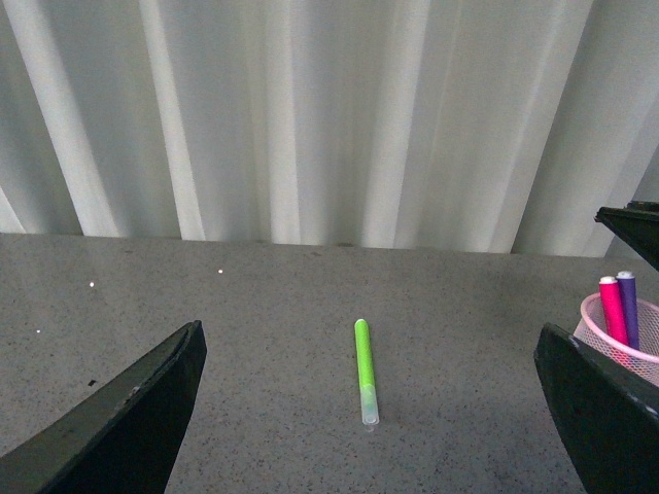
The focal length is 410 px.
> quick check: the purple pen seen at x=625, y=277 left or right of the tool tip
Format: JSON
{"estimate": "right"}
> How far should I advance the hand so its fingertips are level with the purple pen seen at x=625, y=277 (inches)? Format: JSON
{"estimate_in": 8.8}
